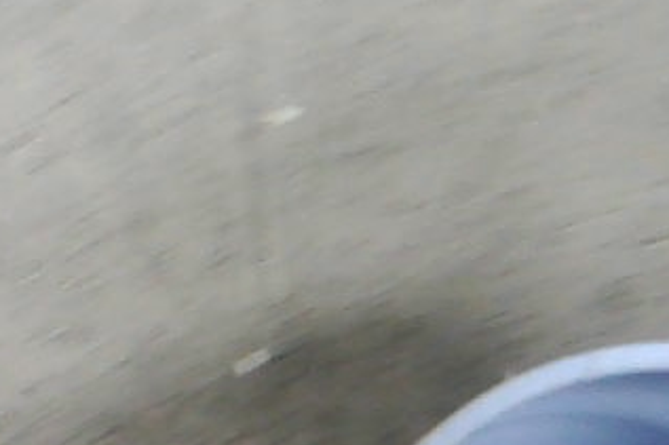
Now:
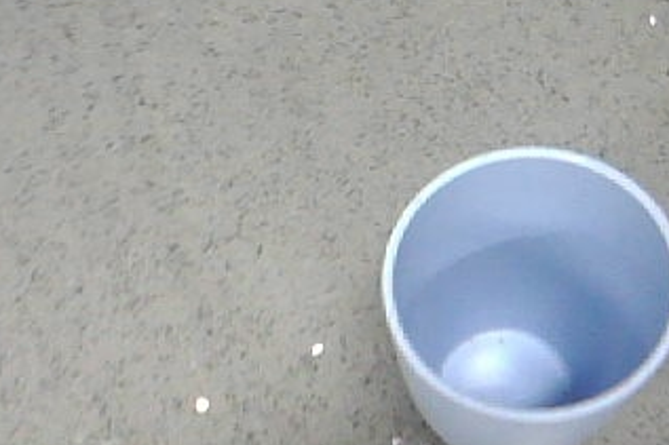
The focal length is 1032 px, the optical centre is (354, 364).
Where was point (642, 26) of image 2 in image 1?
out of view
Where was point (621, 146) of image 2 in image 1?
out of view
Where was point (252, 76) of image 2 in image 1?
out of view
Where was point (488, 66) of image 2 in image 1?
out of view
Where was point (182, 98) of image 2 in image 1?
out of view
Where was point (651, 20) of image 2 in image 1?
out of view
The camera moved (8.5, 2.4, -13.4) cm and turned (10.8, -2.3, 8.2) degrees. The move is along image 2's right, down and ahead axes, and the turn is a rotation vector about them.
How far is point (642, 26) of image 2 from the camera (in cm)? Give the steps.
Match in image 1: out of view, so can't triangulate
Estimated depth: about 41.4 cm
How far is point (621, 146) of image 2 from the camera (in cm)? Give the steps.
Match in image 1: out of view, so can't triangulate
Estimated depth: about 39.7 cm
